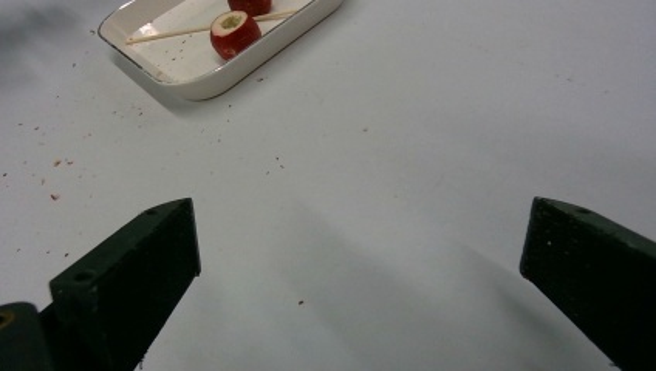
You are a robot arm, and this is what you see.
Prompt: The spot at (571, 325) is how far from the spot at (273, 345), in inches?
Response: Straight line: 3.7 in.

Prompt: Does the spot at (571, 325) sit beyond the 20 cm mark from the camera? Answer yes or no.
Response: no

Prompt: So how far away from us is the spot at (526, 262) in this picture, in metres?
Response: The spot at (526, 262) sits about 0.086 m away.

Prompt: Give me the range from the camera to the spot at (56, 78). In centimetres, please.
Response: 25.7 cm from the camera.

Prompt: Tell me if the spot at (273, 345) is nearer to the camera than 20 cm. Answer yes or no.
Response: yes

